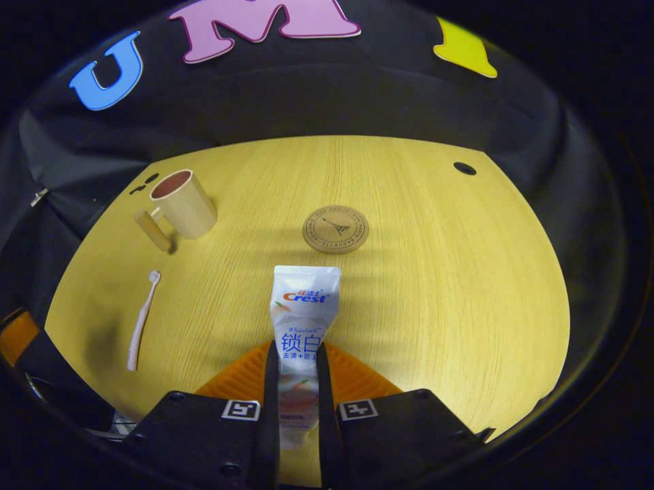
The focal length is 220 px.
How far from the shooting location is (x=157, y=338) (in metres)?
0.197

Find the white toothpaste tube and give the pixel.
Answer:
(304, 307)

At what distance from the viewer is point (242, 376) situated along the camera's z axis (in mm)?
88

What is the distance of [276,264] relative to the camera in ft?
0.889

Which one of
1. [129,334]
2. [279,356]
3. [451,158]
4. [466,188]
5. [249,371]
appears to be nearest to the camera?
[249,371]

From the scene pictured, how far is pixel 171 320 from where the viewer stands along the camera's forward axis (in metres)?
0.216

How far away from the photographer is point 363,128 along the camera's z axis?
1.580 ft

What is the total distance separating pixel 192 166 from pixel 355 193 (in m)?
0.459

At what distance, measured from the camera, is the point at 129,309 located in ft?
0.719

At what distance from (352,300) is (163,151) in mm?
751

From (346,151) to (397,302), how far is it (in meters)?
0.388

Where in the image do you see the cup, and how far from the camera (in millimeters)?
(184, 204), 257 millimeters

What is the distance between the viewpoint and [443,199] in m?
0.337

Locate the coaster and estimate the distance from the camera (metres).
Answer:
[335, 229], 0.303 metres

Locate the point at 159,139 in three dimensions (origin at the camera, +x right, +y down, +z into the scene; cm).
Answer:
(-49.7, -38.2, 45.0)

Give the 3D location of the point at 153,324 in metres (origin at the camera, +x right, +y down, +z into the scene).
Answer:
(-0.231, 0.123, 0.209)

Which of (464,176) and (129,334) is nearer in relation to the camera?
(129,334)

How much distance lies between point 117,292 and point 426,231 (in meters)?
0.518

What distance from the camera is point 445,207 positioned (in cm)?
32.4

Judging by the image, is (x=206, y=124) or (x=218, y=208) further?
(x=206, y=124)
